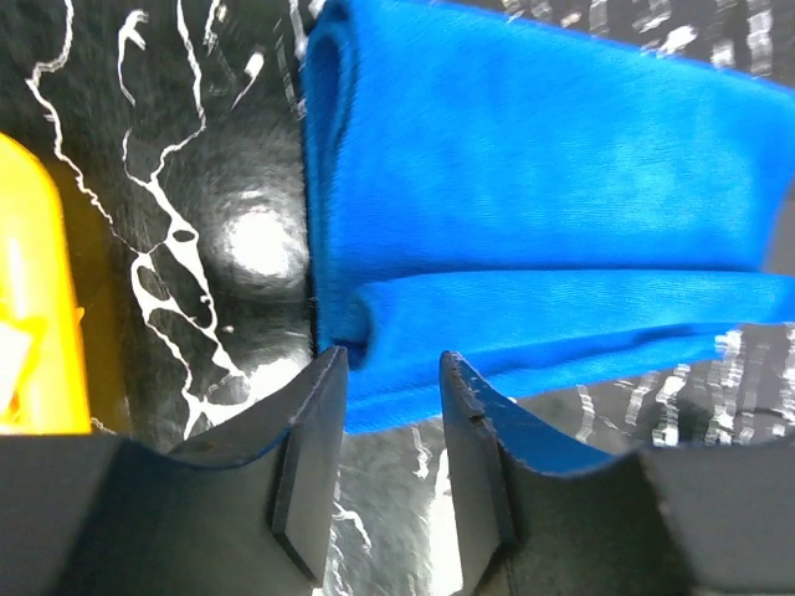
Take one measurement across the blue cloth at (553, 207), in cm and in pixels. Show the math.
Actual size ≈ 17.4 cm
Endpoints: (545, 26), (561, 386)
Size in the image = √((561 − 545)² + (386 − 26)²) = 360 px
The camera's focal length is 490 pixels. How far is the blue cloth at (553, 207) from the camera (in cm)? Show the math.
Distance = focal length × actual size / size in the image = 490 × 17.4 / 360 = 23.7 cm
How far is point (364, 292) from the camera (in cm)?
18.0
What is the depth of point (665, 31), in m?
0.262
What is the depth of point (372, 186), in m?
0.184
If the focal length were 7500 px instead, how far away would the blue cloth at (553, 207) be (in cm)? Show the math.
Distance = focal length × actual size / size in the image = 7500 × 17.4 / 360 = 362.5 cm
